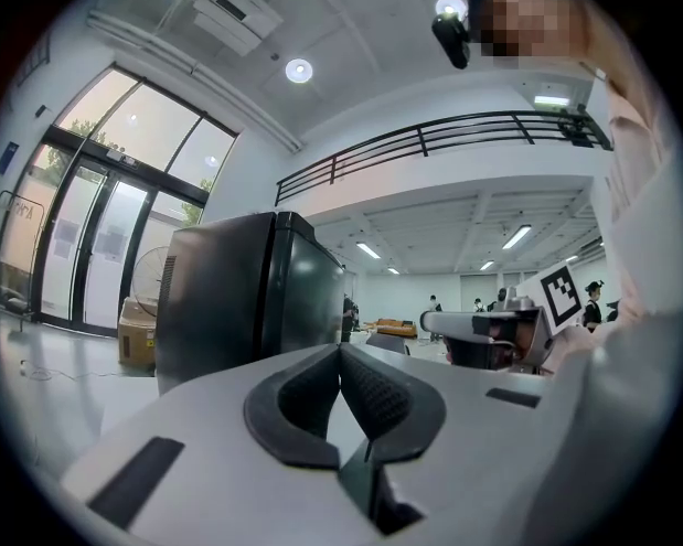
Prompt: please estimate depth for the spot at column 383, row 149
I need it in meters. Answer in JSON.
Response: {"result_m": 2.185}

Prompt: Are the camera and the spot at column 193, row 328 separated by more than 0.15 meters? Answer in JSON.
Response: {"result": true}

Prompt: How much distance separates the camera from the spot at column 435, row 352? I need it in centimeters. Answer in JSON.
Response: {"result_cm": 409.1}

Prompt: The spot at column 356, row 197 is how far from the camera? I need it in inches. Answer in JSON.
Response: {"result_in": 83.6}

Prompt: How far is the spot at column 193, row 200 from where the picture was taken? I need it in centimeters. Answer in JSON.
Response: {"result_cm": 219.9}

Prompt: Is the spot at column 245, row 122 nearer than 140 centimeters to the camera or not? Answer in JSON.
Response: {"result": false}

